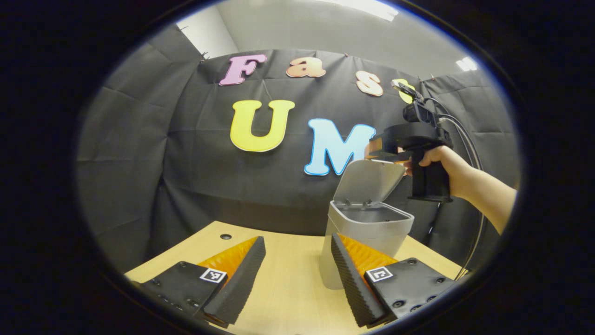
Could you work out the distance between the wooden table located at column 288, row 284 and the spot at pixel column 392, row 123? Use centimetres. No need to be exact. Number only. 113
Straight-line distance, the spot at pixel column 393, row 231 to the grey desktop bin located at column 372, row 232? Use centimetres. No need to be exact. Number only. 6
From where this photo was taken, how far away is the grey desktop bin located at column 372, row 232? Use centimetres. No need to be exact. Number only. 30
